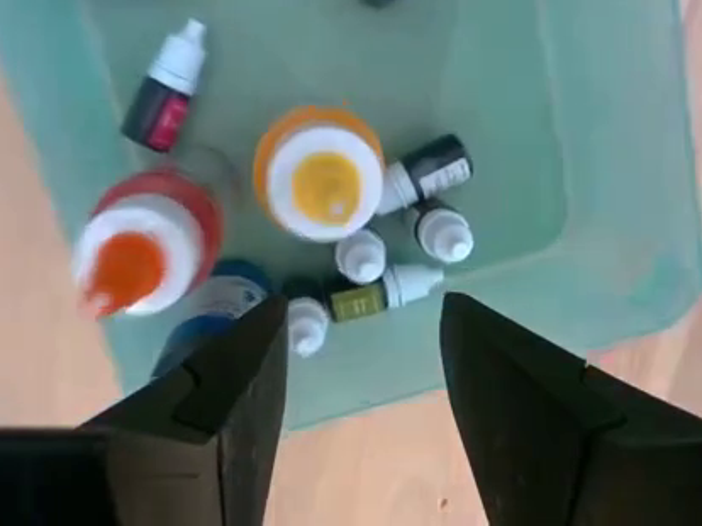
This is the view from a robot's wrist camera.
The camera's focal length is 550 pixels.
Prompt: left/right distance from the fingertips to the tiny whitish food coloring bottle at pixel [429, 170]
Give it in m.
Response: right 0.030

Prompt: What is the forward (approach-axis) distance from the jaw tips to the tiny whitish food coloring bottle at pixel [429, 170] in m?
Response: 0.102

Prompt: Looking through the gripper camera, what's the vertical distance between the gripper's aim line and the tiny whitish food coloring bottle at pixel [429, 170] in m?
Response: up 0.005

